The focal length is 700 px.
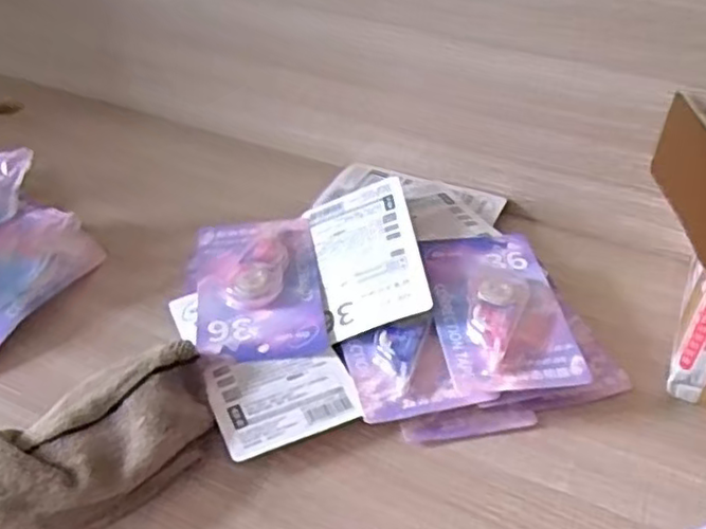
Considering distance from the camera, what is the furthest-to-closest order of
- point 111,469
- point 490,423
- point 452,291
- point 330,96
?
point 330,96, point 452,291, point 490,423, point 111,469

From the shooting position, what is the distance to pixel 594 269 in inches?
24.53

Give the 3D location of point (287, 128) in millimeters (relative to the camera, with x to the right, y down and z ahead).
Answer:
(-73, -152, 783)

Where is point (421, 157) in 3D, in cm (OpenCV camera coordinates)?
(6.7, -10.5, 68.4)

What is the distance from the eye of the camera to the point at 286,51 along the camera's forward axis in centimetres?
70.8

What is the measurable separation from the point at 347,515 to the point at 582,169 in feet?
1.229

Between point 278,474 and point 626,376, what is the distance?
0.259 m

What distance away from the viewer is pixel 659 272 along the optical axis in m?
0.614

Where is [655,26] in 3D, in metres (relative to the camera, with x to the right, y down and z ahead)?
(0.236, -0.186, 0.544)

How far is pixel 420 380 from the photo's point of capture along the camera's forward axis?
48.6cm

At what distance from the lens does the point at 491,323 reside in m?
0.494

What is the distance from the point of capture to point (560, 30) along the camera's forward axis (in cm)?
57.0

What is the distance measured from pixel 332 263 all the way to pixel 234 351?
4.54 inches

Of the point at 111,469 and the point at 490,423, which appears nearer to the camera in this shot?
the point at 111,469

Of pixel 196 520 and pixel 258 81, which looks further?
pixel 258 81

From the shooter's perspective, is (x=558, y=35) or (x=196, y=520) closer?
(x=196, y=520)

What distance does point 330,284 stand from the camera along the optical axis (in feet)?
1.825

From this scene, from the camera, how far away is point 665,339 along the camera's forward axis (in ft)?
1.778

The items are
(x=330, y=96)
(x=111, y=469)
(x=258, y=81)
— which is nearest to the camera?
(x=111, y=469)

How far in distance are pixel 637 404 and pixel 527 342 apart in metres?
0.092

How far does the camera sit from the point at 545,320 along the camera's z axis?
0.512 m

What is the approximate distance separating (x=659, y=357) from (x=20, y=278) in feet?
1.619

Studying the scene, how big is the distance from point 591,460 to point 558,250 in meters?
0.236
